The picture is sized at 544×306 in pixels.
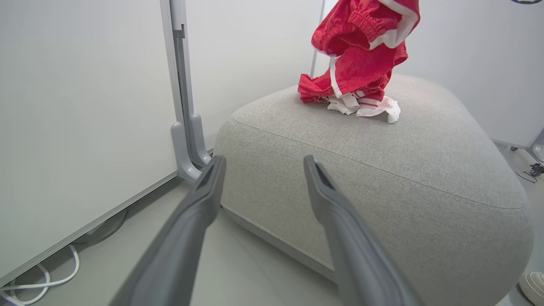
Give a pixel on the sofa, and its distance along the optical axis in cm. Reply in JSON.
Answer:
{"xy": [382, 170], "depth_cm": 29.5}

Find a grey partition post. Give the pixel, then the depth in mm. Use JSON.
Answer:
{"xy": [182, 128], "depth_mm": 634}

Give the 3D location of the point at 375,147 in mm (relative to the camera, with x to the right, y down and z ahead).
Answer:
(162, 1, 320)

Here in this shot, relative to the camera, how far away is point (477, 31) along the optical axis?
0.86m

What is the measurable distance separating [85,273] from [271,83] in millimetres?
936

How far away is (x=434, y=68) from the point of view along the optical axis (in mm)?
1022

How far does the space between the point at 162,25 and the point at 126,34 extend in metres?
0.09

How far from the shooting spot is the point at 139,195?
56.8cm

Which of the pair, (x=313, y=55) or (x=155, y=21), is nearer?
(x=155, y=21)

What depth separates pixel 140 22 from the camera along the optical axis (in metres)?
0.44

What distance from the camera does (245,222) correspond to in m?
0.49

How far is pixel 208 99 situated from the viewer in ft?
2.29

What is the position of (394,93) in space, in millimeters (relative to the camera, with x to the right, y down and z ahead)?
(324, -139, 536)

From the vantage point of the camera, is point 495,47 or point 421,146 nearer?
point 421,146

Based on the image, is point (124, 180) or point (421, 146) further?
point (124, 180)

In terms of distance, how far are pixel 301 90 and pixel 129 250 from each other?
0.56 metres

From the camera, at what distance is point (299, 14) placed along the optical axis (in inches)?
40.76

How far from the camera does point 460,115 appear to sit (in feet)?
1.46

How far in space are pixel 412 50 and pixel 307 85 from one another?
0.99 meters

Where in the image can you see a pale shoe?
(531, 284)
